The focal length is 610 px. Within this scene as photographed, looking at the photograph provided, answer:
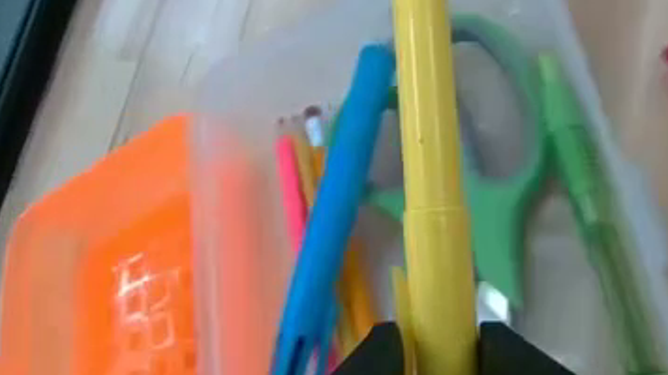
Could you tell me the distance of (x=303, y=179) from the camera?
0.743 ft

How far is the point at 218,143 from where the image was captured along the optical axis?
238mm

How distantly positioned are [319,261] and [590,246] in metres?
0.081

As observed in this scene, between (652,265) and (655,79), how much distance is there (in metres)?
0.072

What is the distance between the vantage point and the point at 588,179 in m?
0.158

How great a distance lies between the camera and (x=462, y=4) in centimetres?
22.1

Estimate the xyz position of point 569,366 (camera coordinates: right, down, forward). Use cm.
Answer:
(6.6, 5.0, 16.0)

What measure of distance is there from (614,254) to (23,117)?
371 mm

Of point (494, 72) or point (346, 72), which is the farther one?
point (346, 72)

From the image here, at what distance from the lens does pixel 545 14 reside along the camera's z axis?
19.9cm

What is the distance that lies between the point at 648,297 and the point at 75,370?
0.819 ft

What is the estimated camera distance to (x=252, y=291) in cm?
20.7

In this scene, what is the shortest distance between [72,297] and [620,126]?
256mm

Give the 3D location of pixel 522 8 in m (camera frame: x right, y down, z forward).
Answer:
(0.064, -0.060, 0.207)

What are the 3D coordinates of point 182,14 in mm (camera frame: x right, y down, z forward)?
(-79, -91, 341)

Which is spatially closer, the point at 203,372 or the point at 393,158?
the point at 203,372

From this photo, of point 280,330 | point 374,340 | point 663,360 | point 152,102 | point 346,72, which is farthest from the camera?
point 152,102

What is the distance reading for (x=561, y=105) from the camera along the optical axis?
169mm

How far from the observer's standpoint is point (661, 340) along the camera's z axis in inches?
5.47

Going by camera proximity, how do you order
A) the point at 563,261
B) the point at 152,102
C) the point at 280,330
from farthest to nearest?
the point at 152,102 > the point at 280,330 > the point at 563,261

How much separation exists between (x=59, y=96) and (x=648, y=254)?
0.365 meters

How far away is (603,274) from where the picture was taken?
0.506ft

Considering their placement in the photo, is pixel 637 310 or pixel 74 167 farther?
pixel 74 167
